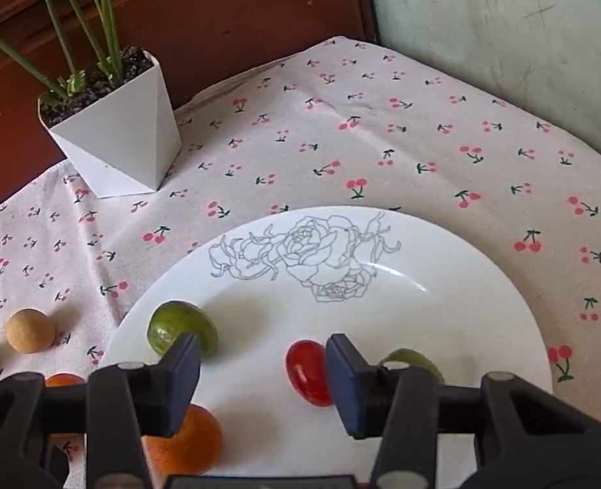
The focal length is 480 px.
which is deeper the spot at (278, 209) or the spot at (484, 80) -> The farther one is the spot at (484, 80).
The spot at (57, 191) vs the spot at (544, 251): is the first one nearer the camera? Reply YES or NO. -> NO
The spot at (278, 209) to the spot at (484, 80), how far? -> Close to 22.0 centimeters.
